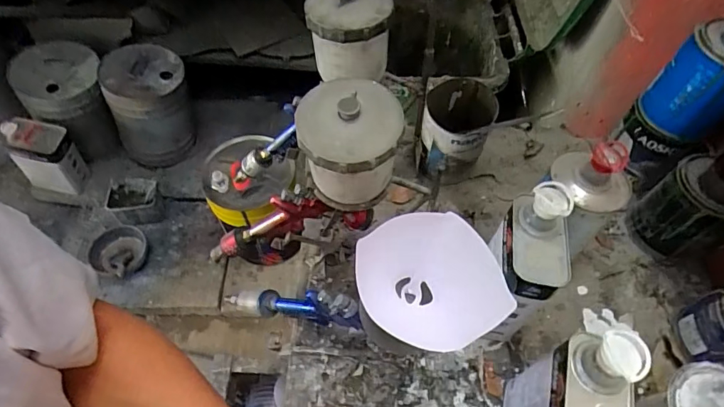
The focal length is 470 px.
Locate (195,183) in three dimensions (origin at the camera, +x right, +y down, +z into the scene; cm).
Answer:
(-57.6, -6.8, 160.8)

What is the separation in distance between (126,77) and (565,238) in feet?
4.27

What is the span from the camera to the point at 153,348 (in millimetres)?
343

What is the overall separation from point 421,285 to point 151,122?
1.26 meters

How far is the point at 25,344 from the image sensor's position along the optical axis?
0.857 feet

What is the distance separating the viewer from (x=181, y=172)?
63.54 inches

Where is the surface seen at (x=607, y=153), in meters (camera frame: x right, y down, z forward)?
(0.285, -0.058, 0.541)

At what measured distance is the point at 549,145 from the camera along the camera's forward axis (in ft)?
2.73

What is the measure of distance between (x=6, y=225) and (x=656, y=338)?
73.4 cm

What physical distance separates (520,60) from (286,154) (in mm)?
830

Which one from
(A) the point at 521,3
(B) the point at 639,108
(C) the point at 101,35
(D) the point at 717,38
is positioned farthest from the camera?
(C) the point at 101,35

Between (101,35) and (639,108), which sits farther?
(101,35)

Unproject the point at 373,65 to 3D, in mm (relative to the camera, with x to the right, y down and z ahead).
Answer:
(14, -165, 556)

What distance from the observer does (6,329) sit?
0.25 meters

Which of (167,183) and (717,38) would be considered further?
(167,183)

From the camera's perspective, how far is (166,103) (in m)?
1.43

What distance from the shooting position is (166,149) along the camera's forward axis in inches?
61.35

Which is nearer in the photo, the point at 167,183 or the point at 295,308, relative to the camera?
the point at 295,308

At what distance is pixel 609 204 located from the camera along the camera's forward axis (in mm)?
564

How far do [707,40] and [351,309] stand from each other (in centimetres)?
55.6

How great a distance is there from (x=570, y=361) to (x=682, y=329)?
30.2 centimetres

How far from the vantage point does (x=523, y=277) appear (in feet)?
1.58

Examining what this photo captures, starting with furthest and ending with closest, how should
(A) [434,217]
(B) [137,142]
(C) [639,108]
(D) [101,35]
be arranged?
(B) [137,142], (D) [101,35], (C) [639,108], (A) [434,217]
